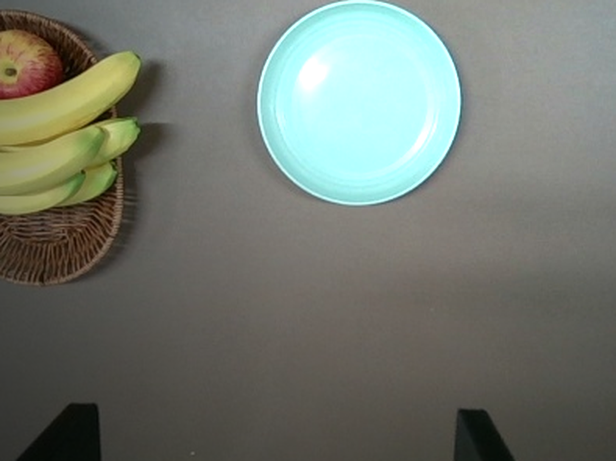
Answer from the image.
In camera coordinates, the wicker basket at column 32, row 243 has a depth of 659 millimeters.
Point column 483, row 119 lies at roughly 607 millimeters from the camera.
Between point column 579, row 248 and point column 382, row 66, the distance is 281 millimeters.
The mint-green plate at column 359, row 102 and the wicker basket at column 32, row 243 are 384 millimeters apart.
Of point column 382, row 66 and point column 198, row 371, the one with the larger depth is point column 198, row 371.
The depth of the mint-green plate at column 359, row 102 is 607 millimeters.
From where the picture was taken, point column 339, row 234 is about 643 millimeters away.
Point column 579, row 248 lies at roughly 630 millimeters from the camera.
